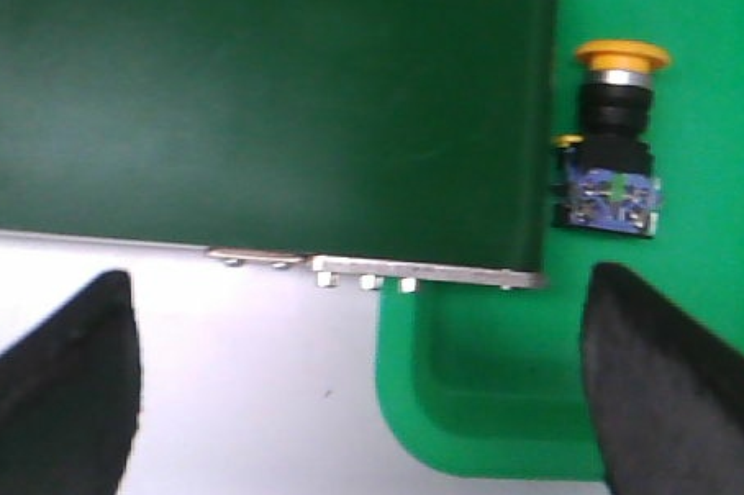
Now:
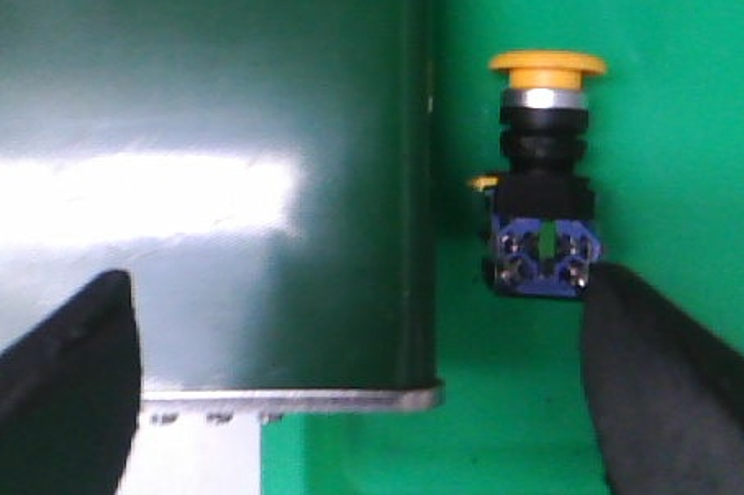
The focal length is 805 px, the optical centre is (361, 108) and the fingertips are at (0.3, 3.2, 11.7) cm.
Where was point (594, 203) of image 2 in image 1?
[653, 163]
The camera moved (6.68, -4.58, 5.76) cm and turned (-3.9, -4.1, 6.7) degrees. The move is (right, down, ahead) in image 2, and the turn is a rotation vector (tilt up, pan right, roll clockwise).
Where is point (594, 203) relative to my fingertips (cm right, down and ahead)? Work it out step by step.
Match in image 1: (653, 163)
Lens distortion: small
Corrected for the turn = (653, 163) rotated by (3.9, 4.1, -6.7) degrees = (721, 70)
Shift in y = 70 − 203 = -133 px
Pixels from centre = 70 − 108 = -38 px
Depth = (focal length × move down − pixels from centre × move ahead) / shift = (805 × (-4.58) − (-38) × 5.76) / (-133) = (-3686.9 − (-218.88)) / (-133) = -3468.02 / (-133) = 26.1 cm
Right of the camera = (x − centre x) × depth / focal length = (594 − 361) × 26.1 / 805 = 7.6 cm
Down from the camera = (y − centre y) × depth / focal length = (203 − 108) × 26.1 / 805 = 3.1 cm
Offset = (right, down, depth) − fingertips = (7.6, 3.1, 26.1) − (0.3, 3.2, 11.7) = (7.3, -0.1, 14.4) cm
Would the fingertips close on that exact spot? no
